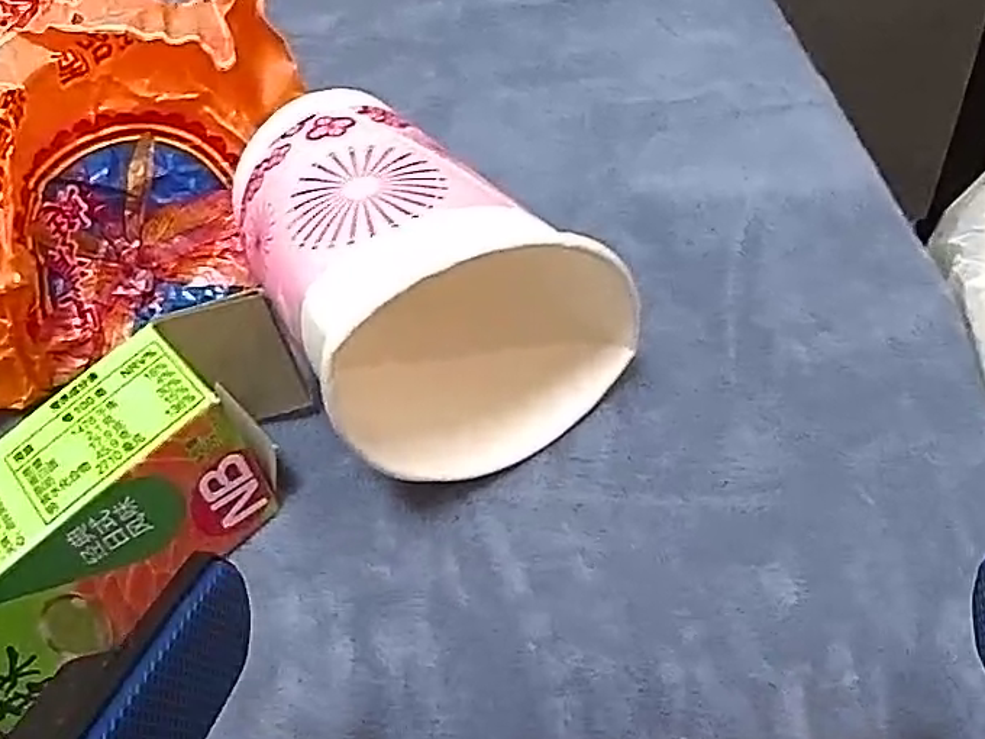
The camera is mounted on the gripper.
(1) Does moving the orange plastic bag at (67, 123) to the image centre require decreasing its x-coordinate?
Solution: No.
(2) Is the right half of the image free of the part of the orange plastic bag at (67, 123)?
Solution: Yes.
